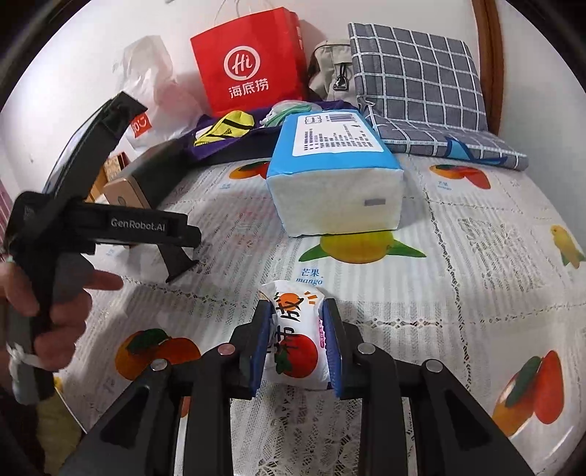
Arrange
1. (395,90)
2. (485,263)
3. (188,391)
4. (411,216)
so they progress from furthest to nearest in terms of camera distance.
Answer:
(395,90)
(411,216)
(485,263)
(188,391)

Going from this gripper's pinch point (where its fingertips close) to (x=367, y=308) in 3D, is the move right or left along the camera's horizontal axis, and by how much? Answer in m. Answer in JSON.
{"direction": "right", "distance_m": 0.039}

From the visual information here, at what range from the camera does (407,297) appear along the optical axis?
12.2 cm

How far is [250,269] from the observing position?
0.515ft

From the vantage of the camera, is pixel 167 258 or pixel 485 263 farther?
pixel 167 258

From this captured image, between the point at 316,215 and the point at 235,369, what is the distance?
115 millimetres

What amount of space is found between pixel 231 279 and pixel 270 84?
1.436 feet

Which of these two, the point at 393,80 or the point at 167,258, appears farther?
the point at 393,80

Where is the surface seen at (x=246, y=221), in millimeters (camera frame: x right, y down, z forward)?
(-46, -25, 201)

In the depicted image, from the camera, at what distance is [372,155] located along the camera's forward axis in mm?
134

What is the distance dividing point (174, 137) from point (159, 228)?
46.1cm

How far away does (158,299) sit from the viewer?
0.15 meters

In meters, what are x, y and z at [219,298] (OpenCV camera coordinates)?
(-0.052, 0.033, 0.144)

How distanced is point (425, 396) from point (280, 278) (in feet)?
0.37

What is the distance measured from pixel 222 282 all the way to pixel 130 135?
0.60m

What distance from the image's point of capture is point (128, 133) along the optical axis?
1.416ft

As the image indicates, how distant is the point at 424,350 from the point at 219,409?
10.2 centimetres

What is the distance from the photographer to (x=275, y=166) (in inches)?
5.62

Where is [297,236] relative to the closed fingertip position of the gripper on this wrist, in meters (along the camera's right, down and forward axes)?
(-0.001, -0.046, 0.045)

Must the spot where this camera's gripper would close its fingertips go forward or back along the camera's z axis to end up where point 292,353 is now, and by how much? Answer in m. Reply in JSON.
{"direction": "back", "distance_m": 0.028}

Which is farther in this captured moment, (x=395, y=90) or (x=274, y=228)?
(x=395, y=90)

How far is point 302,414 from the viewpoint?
0.09 meters

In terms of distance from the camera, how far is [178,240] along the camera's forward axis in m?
0.14

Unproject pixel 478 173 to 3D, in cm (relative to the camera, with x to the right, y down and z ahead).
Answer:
(22.7, -9.4, 20.3)

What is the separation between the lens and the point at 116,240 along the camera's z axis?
0.322ft

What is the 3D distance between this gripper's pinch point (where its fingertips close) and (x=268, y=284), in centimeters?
2.5

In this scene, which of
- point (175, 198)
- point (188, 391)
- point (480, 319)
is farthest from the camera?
point (175, 198)
